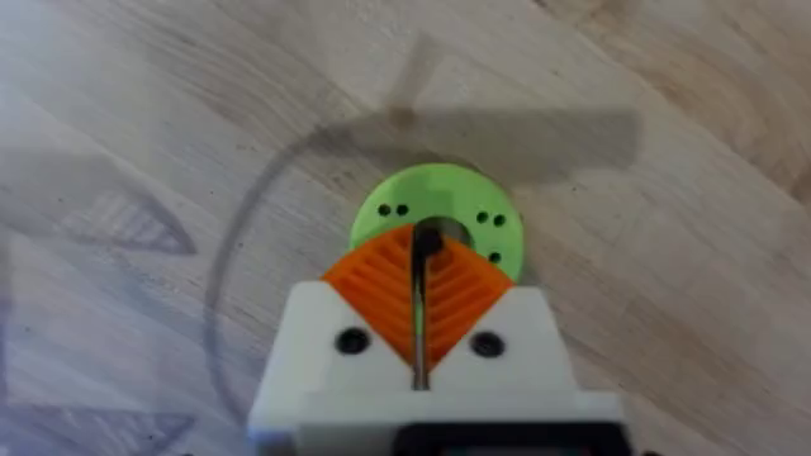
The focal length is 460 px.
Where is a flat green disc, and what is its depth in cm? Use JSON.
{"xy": [431, 190], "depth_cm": 22.7}
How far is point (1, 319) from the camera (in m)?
0.25
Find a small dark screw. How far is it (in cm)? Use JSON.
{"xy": [426, 238], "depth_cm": 18.5}
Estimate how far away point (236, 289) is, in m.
0.25
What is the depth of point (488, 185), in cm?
22.8
